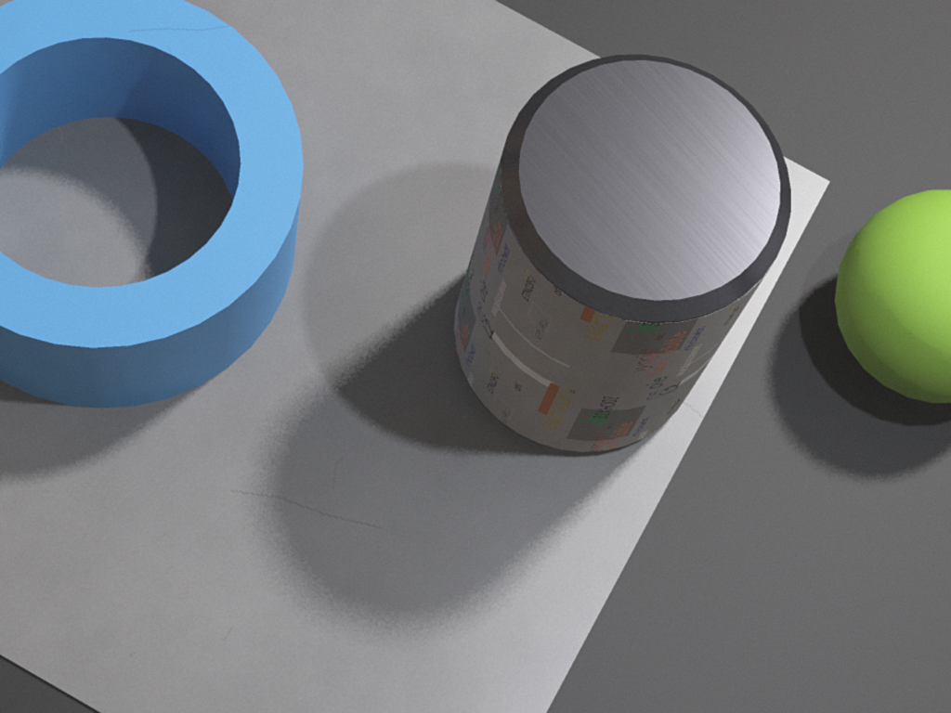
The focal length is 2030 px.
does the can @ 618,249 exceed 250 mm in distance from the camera yes
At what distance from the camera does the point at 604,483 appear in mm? 590 mm
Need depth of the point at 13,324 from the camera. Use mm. 535 mm
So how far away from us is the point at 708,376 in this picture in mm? 606 mm
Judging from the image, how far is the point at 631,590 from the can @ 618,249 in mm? 127 mm
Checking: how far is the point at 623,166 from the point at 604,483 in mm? 121 mm
